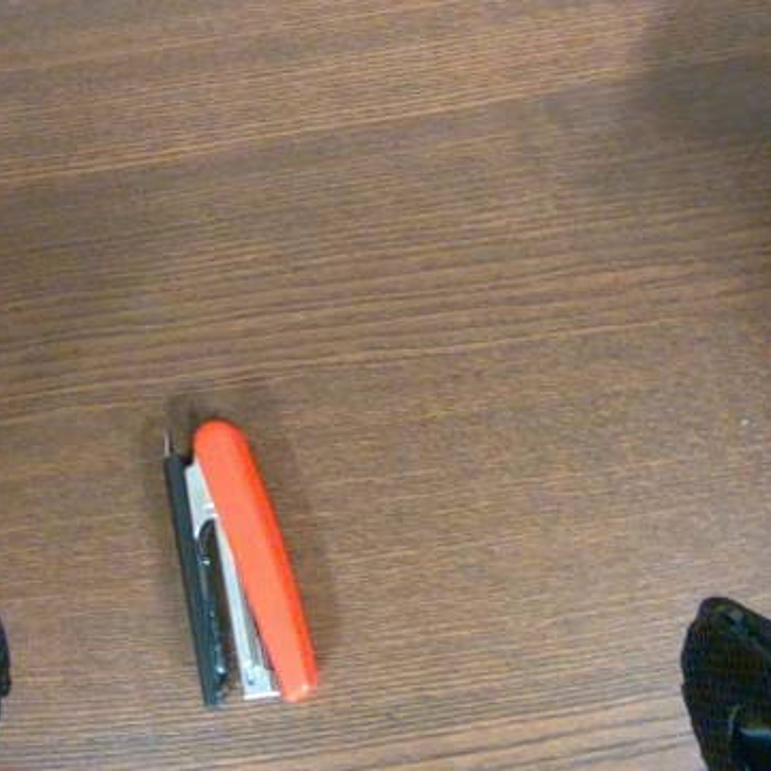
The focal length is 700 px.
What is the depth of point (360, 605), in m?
0.27
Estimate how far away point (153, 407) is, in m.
0.29
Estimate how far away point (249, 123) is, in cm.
30.5
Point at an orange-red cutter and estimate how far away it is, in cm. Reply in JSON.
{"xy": [230, 545], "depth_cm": 25.5}
